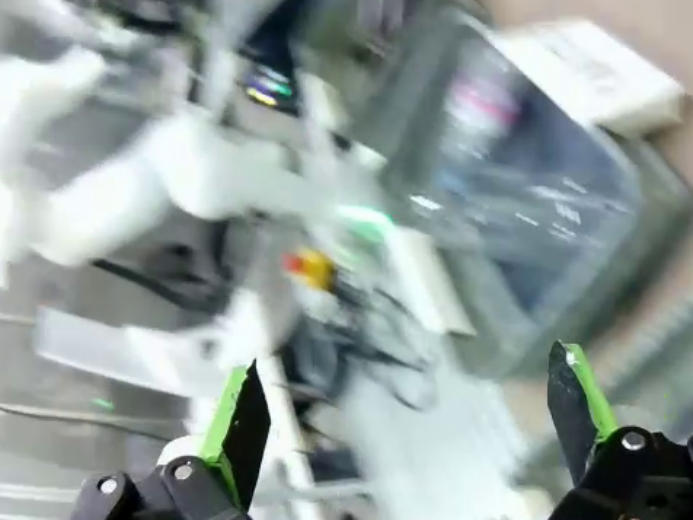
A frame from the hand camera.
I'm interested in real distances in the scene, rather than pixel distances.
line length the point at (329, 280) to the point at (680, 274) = 77.3 cm
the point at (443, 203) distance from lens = 59.2 cm
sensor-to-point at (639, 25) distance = 39.0 cm
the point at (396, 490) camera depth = 84.9 cm
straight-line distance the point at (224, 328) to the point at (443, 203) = 86.0 cm
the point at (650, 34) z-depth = 38.1 cm
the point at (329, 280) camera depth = 106.6 cm
